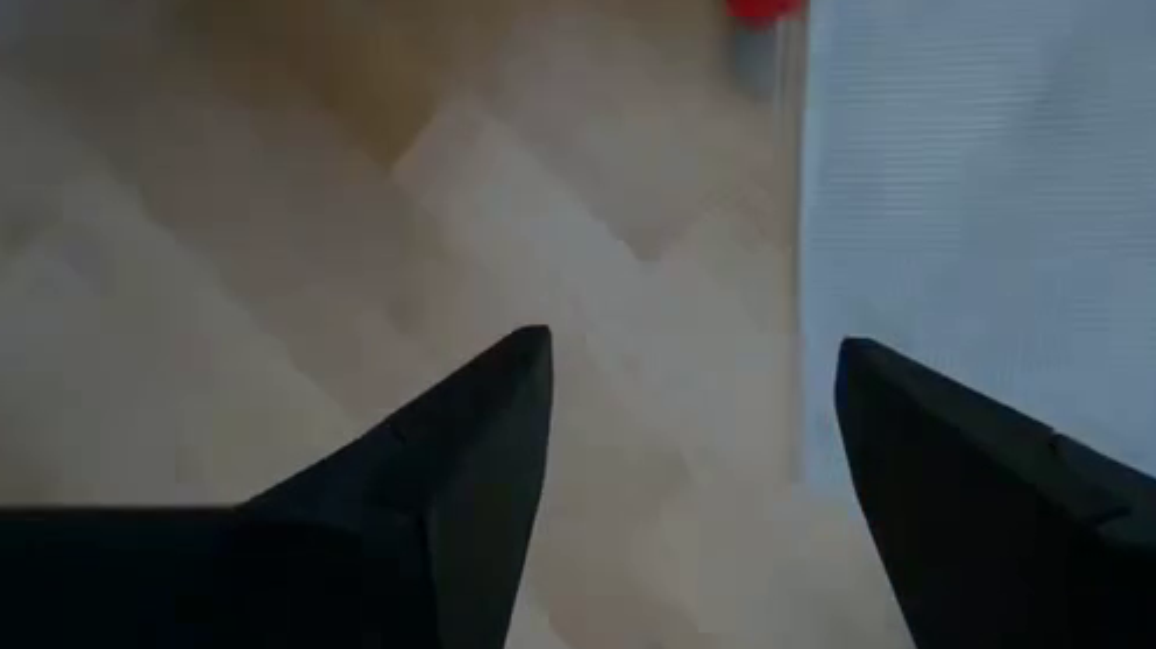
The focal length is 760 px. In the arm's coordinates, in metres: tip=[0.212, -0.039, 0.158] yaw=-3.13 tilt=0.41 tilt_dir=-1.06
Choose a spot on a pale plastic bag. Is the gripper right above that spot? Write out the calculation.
Pale plastic bag: at (1091, 138)
Spot straight below the gripper: (754, 287)
Gap right in the picture: about 0.112 m
Gap up in the picture: about 0.052 m
Picture right, in the arm's axes = (cos(yaw), sin(yaw)) = (cos(-3.13), sin(-3.13)) = (-1.000, -0.012)
Picture up, in the arm's axes = (-sin(yaw), cos(yaw)) = (0.012, -1.000)
Move = gap right * picture right + gap up * picture up = 0.112 * (-1.000, -0.012) + 0.052 * (0.012, -1.000) = (-0.111, -0.053) m
Goal = tip + move = (0.212, -0.039) + (-0.111, -0.053) = (0.101, -0.092) m
Length of the move = sqrt((-0.111)^2 + (-0.053)^2) = 0.123 m
Lined up (within 0.02 m)? 0.123 >= 0.02, so no
